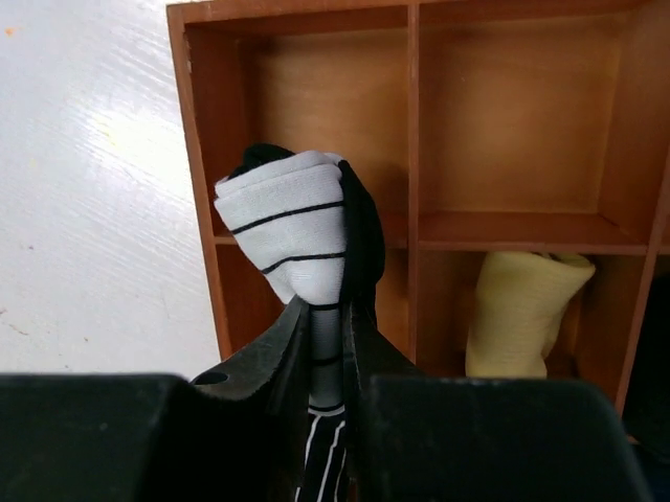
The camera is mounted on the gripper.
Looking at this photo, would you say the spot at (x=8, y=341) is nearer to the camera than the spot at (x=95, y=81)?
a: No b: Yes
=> a
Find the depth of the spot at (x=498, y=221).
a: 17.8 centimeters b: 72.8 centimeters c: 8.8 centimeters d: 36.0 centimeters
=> a
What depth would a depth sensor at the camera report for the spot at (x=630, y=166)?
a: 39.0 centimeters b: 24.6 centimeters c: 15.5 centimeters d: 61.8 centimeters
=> c
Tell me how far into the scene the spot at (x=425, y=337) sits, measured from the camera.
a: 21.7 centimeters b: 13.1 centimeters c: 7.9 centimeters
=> a
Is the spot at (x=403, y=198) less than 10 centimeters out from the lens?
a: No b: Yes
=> a
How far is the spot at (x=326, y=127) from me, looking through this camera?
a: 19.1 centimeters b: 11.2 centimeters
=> a
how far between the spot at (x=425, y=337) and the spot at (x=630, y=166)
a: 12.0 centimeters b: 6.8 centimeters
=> a
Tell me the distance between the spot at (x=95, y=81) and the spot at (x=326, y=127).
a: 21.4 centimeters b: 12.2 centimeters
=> b
